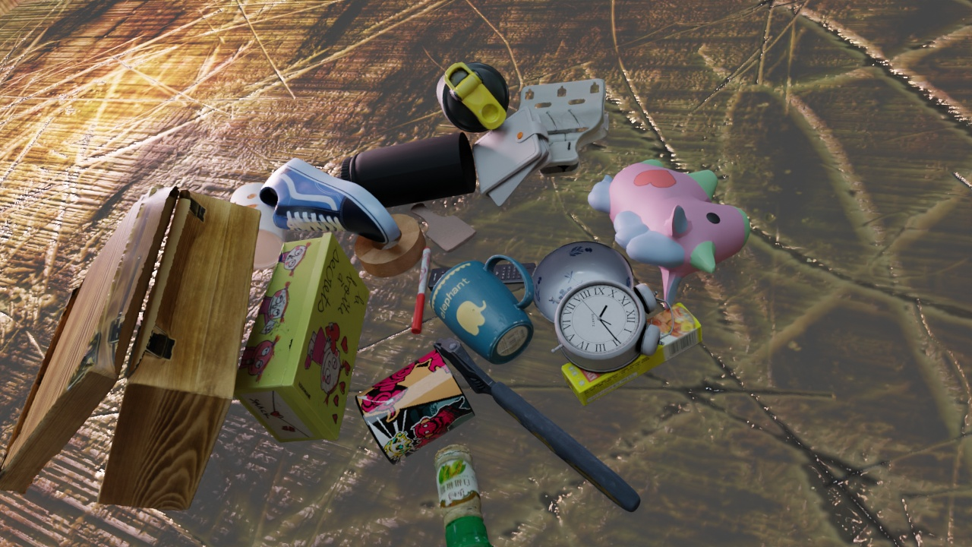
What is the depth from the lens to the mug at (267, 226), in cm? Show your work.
Opposite edges: (245, 183), (274, 265)
Real span parallel to the image plane ≈ 12.6 cm
Span in pixels = √((274 − 245)² + (265 − 183)²) = 87 px
Focal length ≈ 700 px
Distance from the camera = focal length × real span ÷ span in pixels = 700 × 12.6 ÷ 87 = 101.4 cm
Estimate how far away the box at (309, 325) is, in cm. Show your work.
Opposite edges: (324, 234), (280, 441)
Real span parallel to the image plane ≈ 24.8 cm
Span in pixels = √((324 − 280)² + (441 − 234)²) = 212 px
Distance from the camera = focal length × real span ÷ span in pixels = 700 × 24.8 ÷ 212 = 81.9 cm
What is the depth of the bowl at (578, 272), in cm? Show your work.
Opposite edges: (533, 300), (628, 262)
Real span parallel to the image plane ≈ 11.6 cm
Span in pixels = √((628 − 533)² + (300 − 262)²) = 102 px
Distance from the camera = focal length × real span ÷ span in pixels = 700 × 11.6 ÷ 102 = 79.6 cm
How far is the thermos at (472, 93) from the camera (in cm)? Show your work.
Opposite edges: (437, 96), (509, 96)
Real span parallel to the image plane ≈ 10.7 cm
Span in pixels = 509 − 437 = 72 px
Distance from the camera = focal length × real span ÷ span in pixels = 700 × 10.7 ÷ 72 = 104.0 cm
